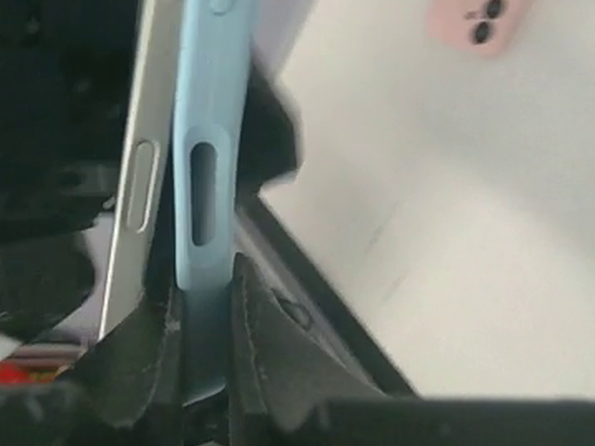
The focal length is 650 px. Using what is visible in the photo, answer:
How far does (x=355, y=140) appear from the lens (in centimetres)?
55.3

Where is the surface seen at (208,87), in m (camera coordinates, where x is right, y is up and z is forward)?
(-0.015, 0.022, 0.104)

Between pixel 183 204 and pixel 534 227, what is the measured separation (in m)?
0.356

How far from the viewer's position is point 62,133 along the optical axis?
0.188m

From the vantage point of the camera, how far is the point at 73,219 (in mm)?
201

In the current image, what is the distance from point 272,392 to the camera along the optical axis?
7.6 cm

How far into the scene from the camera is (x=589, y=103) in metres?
0.405

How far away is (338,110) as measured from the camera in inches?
22.45

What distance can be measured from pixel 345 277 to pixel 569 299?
0.185 m

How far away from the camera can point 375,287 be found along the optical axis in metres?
0.518

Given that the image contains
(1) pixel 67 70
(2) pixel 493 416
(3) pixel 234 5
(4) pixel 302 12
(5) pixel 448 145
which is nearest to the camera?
(2) pixel 493 416

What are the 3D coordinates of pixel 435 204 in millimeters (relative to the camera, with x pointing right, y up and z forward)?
(98, 14, 483)

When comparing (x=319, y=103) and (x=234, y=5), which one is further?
(x=319, y=103)

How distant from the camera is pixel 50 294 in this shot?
0.949 ft

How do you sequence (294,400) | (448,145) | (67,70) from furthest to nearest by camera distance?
(448,145) → (67,70) → (294,400)

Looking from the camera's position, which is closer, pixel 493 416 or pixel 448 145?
pixel 493 416

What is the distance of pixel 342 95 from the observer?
0.571m

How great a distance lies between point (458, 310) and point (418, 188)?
0.312 ft

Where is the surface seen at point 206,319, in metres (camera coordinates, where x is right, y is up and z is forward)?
(-0.016, -0.017, 0.115)

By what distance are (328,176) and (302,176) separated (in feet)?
0.113

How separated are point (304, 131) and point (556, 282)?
27.2 centimetres

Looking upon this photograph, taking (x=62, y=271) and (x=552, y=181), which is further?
(x=552, y=181)

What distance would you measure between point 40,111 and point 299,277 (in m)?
0.420
